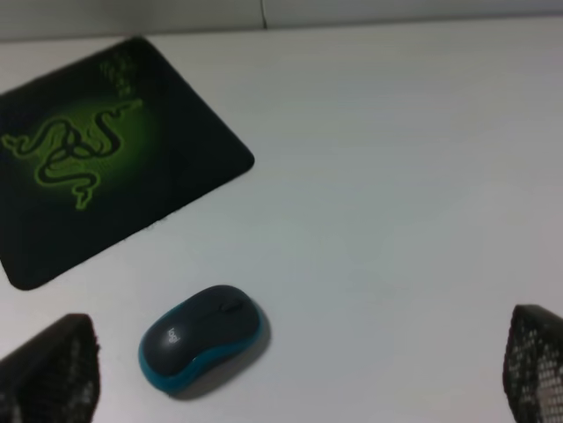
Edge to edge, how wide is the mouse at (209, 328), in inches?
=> roughly 2.2 inches
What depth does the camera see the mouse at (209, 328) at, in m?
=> roughly 0.397 metres
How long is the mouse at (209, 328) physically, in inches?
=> roughly 3.8 inches
